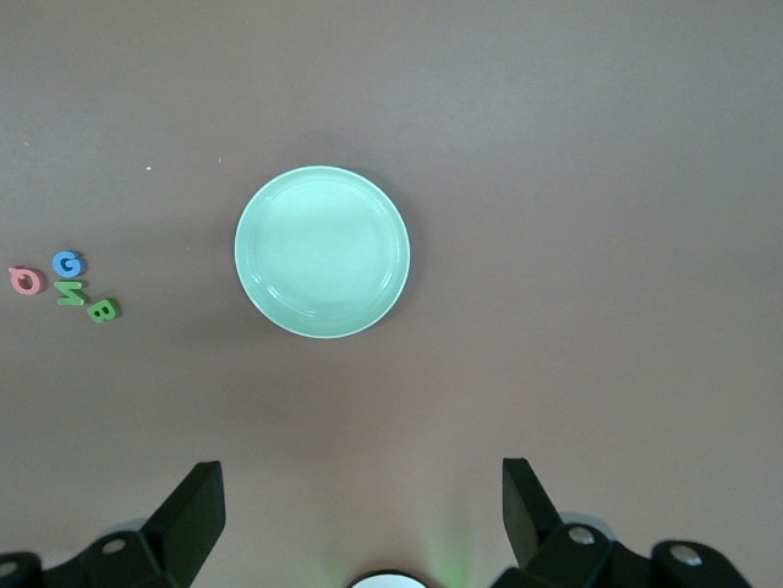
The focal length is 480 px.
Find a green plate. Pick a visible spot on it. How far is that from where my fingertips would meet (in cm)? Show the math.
Where the fingertips would meet: pixel (363, 468), depth ~ 16.4 cm
Green plate: pixel (322, 250), depth ~ 55.6 cm
Forward = object depth - fingertip depth = 55.6 - 16.4 = 39.2 cm
Right of the fingertips ~ -7.3 cm
Down from the fingertips ~ -11.3 cm
Distance = sqrt(forward**2 + right**2 + down**2) = sqrt(39.2**2 + (-7.3)**2 + (-11.3)**2) = 41.4 cm
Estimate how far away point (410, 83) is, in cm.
50.9
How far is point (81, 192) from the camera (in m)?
0.54
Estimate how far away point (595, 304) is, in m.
0.58
